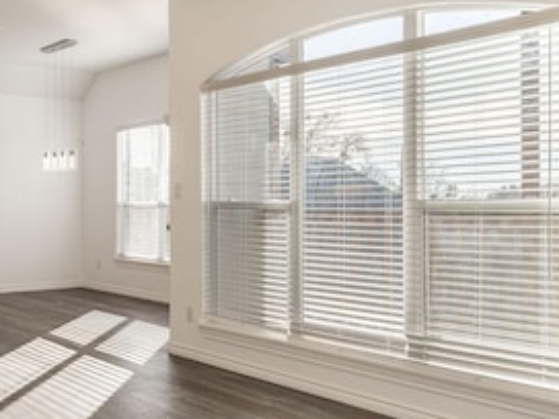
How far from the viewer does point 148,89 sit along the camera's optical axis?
333 inches

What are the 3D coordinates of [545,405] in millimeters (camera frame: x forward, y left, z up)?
(3686, -1292, -982)

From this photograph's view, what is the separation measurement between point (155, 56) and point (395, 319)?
5.34 meters

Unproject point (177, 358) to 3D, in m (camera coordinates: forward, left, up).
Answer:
(5.52, 0.87, -1.24)

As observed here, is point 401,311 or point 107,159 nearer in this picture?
point 401,311

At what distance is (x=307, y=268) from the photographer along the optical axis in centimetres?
482

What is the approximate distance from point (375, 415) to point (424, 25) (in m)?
2.39

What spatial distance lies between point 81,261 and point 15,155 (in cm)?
188

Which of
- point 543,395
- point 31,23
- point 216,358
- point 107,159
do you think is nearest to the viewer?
point 543,395

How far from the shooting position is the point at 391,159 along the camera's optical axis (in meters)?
4.34

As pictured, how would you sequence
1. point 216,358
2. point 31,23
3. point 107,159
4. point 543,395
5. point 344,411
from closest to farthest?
point 543,395 < point 344,411 < point 216,358 < point 31,23 < point 107,159

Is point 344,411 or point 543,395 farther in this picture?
point 344,411

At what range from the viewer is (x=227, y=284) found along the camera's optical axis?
532 cm

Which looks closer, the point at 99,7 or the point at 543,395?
the point at 543,395

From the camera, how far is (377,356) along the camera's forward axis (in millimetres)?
4370

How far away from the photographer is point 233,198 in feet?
17.3

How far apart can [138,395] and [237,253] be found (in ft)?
4.50

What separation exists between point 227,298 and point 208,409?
4.00ft

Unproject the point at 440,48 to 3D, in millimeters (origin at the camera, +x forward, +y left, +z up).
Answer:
(4094, -899, 940)

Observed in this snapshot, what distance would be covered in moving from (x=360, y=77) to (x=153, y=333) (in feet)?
10.9

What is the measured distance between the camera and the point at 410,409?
4.22 metres

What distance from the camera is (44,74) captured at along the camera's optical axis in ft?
28.8

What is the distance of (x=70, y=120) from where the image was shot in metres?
9.49
